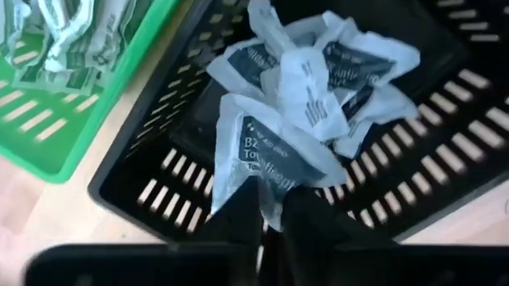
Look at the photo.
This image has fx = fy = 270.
Does the distance from the fingertips to the black bin at column 429, row 163, in a straight line, come to more than 3 centimetres?

yes

From the black bin at column 429, row 163 to the green bin at column 36, row 125: what is the 3D move in camera-relative left/right, up/down and forward/back? Measure in centimeters. Round it. Positive means right and up and forward.

-16, 2, 1

